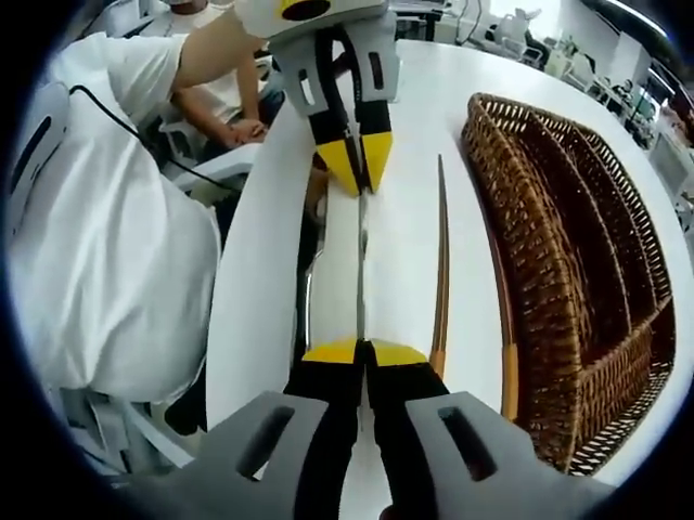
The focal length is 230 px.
### Where along the depth axis is point (293, 164), counting from the camera (inches)? Reply in plain English.
From the lens, point (293, 164) is about 7.8 inches away.

### Which one's nearer, point (255, 339) or point (264, 68)? Reply in plain English.
When point (255, 339) and point (264, 68) are compared by distance to the camera, the closer is point (255, 339).

### Which is closer to the camera if you compare point (518, 209) and point (489, 390)? Reply in plain English.
From the camera's viewpoint, the closer of point (518, 209) and point (489, 390) is point (489, 390).

### Estimate the true distance between point (264, 68) and point (518, 209). Give it in inches. Reply in plain English.
The direct distance between point (264, 68) and point (518, 209) works out to 44.1 inches.

